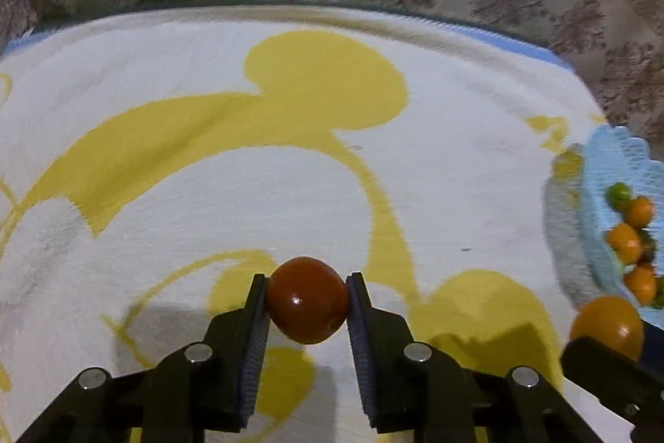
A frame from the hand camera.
**A pointer held at the orange fruit @ [594, 322] should indicate the dark fruit @ [306, 296]. Which way in the image does it aim horizontally, left or right?**
Left.

**Does a tool sliding straight from the orange fruit @ [594, 322] to the dark fruit @ [306, 296] move toward the image's left edge?**
Yes.

**To blur out the part of the light blue lattice basket @ [613, 157] for privacy, which half of the image can stay sharp, right or left?**
Left.

**Is the pixel column number of the light blue lattice basket @ [613, 157] higher than that of the image's centre column?**
Yes.

